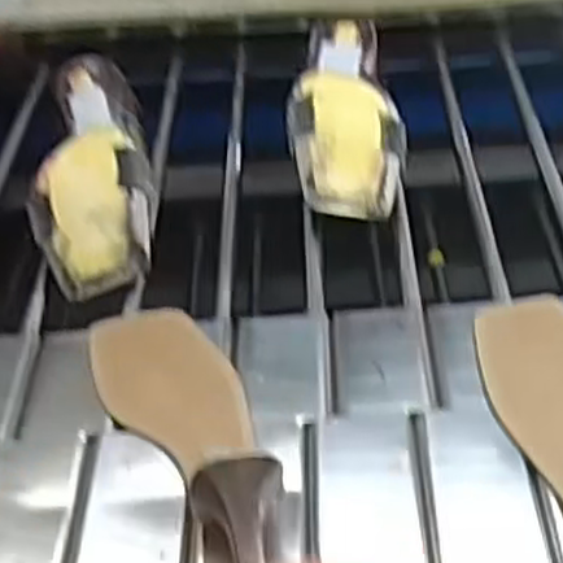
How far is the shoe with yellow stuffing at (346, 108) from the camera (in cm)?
77.6
